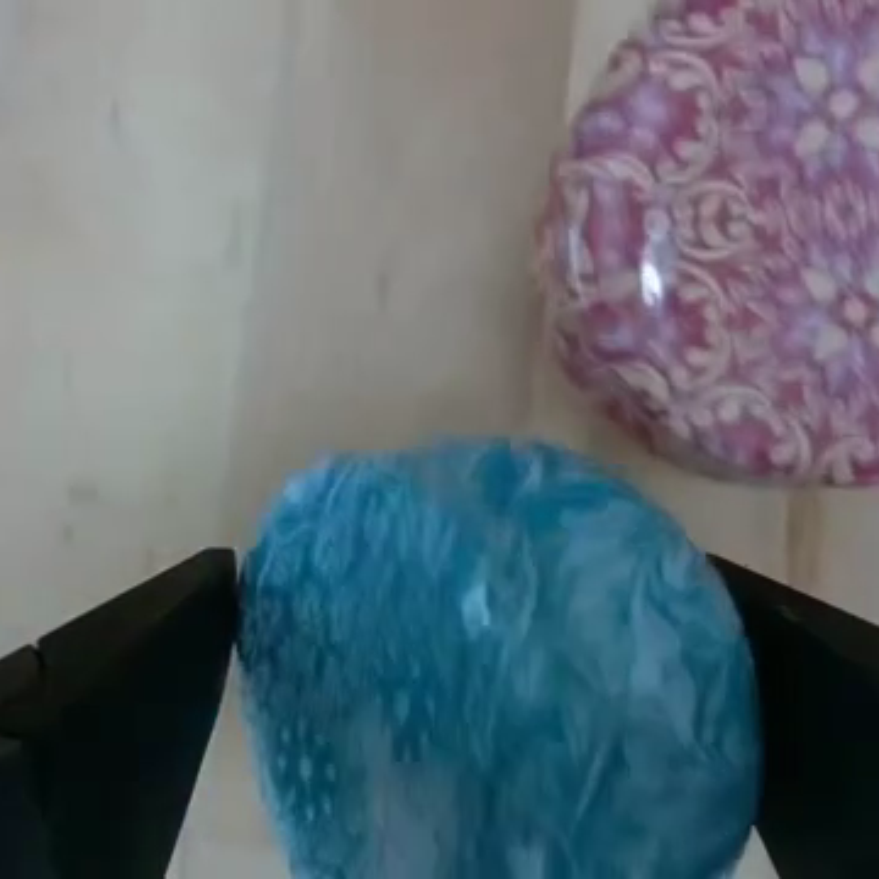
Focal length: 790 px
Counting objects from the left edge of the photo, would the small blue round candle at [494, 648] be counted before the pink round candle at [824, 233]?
yes
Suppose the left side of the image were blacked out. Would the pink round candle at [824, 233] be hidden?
no
